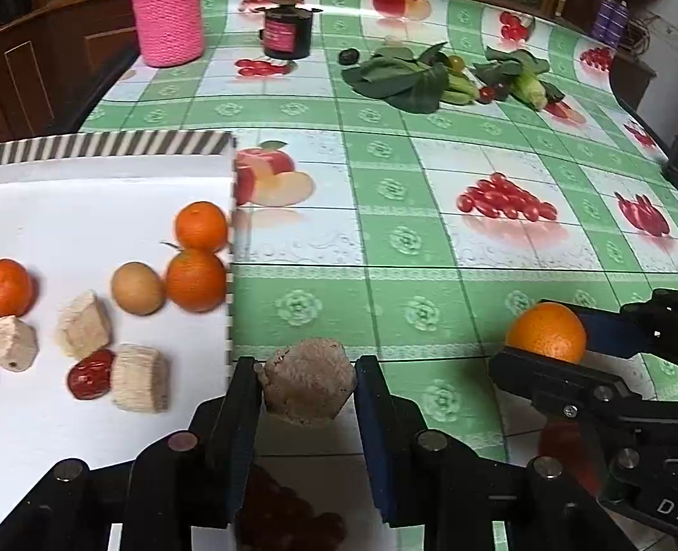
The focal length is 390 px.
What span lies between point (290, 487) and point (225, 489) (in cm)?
8.8

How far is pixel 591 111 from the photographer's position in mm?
462

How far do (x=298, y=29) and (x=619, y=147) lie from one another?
17.20 inches

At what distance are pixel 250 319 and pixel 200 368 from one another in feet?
0.124

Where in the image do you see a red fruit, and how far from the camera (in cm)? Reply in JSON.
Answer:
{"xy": [91, 373], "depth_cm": 14.1}

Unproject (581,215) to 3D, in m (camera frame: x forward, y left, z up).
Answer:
(0.287, -0.212, 0.050)

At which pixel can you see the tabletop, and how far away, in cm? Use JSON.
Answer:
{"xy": [387, 157], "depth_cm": 29.2}

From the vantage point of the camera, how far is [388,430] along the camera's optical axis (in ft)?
0.280

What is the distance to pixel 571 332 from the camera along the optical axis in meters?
0.129

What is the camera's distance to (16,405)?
0.132 m

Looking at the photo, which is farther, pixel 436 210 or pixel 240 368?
pixel 436 210

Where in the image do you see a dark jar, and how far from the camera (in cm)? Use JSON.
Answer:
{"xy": [287, 31], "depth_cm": 36.6}

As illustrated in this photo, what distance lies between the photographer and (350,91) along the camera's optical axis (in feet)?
1.172

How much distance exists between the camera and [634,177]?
360 millimetres

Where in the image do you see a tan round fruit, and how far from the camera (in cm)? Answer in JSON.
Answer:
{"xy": [137, 287], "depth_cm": 16.5}

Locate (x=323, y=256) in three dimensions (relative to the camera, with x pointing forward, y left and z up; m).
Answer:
(0.224, 0.009, 0.011)

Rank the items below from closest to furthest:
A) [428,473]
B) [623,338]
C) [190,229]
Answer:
[428,473] → [623,338] → [190,229]

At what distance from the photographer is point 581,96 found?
0.490m

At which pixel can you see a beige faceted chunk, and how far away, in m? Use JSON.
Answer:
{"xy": [307, 381], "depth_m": 0.108}

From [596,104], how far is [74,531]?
726mm

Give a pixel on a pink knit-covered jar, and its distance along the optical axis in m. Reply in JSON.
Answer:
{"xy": [168, 3], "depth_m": 0.303}

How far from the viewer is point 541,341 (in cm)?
13.0

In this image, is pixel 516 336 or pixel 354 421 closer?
pixel 516 336
